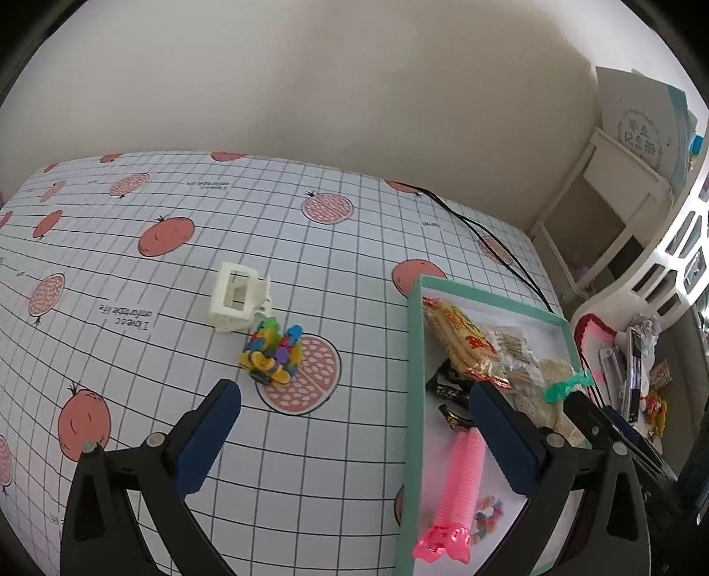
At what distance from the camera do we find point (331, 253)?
283mm

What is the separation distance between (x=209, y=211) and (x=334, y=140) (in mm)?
274

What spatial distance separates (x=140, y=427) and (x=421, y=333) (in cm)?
23.4

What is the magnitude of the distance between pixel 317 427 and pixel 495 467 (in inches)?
6.22

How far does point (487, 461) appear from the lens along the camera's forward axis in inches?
7.26

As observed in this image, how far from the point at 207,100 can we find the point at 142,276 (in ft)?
1.240

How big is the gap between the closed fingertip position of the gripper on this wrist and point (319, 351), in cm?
9.0

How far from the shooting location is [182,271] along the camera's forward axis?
226mm

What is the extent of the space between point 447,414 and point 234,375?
16.4 centimetres

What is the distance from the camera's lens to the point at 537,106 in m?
0.305

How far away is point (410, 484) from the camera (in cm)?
15.7

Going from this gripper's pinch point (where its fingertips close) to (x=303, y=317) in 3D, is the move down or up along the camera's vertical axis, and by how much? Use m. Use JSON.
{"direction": "up", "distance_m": 0.023}

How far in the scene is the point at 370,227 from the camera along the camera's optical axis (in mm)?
324

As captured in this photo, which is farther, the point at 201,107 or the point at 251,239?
the point at 201,107

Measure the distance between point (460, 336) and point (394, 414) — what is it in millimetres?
79

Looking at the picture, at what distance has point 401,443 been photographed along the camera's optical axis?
18.7 cm

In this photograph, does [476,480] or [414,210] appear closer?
[476,480]

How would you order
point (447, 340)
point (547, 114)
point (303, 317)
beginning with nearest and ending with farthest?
point (447, 340), point (303, 317), point (547, 114)

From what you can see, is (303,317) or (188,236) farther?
(188,236)

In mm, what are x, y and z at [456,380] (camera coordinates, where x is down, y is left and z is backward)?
(63, -86, -208)

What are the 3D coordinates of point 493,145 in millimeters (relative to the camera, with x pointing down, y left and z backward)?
(-298, -262, -396)

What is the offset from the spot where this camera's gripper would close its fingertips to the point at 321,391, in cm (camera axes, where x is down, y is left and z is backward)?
(3.1, 2.4, -6.7)

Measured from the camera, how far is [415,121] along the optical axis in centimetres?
38.5

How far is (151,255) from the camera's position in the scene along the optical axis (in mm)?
226

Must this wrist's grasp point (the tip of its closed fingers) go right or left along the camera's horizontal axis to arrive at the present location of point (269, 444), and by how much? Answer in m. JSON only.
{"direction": "left", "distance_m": 0.058}

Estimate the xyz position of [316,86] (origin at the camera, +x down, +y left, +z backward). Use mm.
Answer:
(-364, 61, -343)

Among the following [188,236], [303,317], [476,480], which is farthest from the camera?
[188,236]
